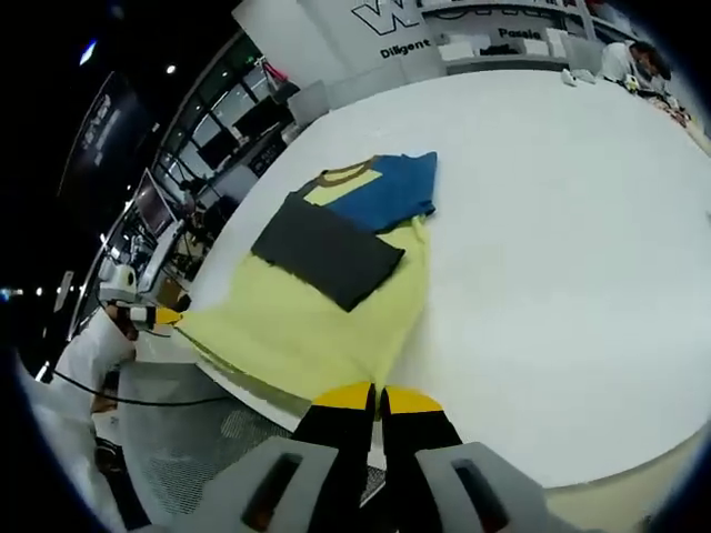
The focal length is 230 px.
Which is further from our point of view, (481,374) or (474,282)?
(474,282)

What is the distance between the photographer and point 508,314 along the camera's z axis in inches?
4.84

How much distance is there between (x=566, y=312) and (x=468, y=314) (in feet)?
0.247

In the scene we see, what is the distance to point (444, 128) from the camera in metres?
0.253

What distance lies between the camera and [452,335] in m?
0.123

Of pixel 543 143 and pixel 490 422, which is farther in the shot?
pixel 543 143

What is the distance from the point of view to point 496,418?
0.311ft

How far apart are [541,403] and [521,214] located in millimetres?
145

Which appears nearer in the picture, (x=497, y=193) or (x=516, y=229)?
(x=516, y=229)

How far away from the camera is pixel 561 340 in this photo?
107mm

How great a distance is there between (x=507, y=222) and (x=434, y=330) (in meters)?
0.107

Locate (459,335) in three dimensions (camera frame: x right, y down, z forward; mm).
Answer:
(51, 33, 123)

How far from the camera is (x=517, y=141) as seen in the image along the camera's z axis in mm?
226

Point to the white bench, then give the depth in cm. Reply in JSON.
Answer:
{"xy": [556, 244], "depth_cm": 14.1}

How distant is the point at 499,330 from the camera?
0.119m

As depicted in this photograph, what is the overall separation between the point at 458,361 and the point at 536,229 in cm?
12.6

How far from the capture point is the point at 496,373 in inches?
4.23

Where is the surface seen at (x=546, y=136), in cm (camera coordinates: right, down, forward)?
(28.1, -22.3, 23.8)
